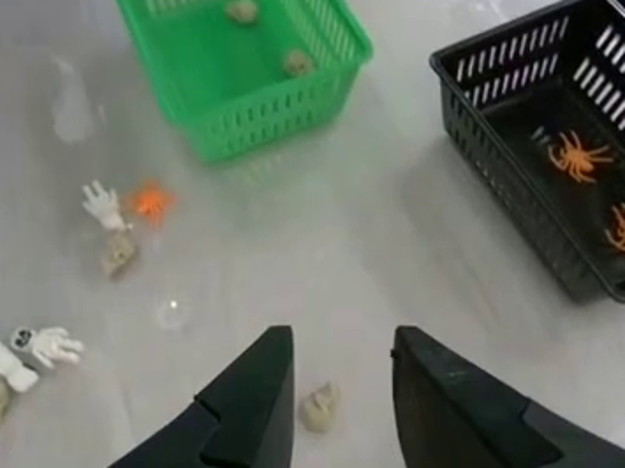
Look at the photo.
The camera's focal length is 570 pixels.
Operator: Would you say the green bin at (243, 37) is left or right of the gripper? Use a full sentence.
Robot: With the gripper as reference, the green bin at (243, 37) sits to the left.
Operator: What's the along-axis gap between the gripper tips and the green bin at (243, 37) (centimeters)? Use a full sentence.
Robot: Along the tool axis, the green bin at (243, 37) sits beyond the tool tip by 30.3 centimeters.
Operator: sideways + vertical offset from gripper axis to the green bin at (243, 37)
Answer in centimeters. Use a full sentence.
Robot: Aligning the claw with the green bin at (243, 37) in the tool frame takes 4.8 centimeters to the left and 6.2 centimeters up.
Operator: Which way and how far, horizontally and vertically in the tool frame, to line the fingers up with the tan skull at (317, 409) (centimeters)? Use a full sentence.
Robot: In the end effector's frame, pointing the fingers straight at the tan skull at (317, 409) calls for a shift of 0.3 centimeters to the left and 10.1 centimeters down.
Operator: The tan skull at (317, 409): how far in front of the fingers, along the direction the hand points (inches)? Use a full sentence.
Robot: Projected onto the approach axis, the distance from the fingertips to the tan skull at (317, 409) comes to 5.1 inches.
